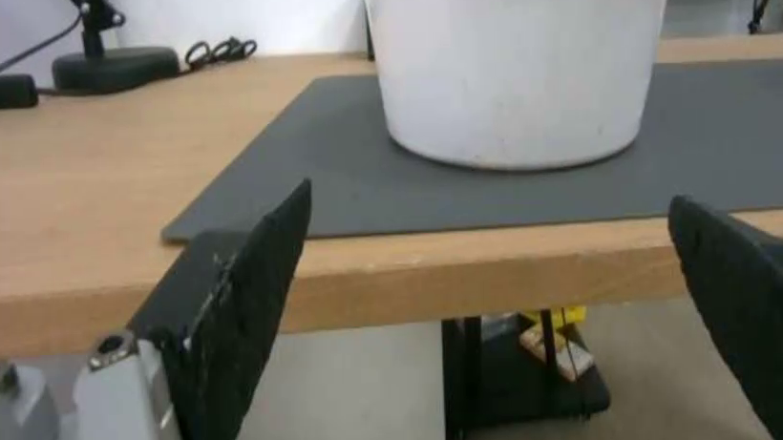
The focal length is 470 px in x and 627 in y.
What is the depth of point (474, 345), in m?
1.259
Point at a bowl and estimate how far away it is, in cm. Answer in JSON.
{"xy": [519, 56], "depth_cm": 26.4}
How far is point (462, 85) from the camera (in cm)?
27.3
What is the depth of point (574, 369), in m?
1.291
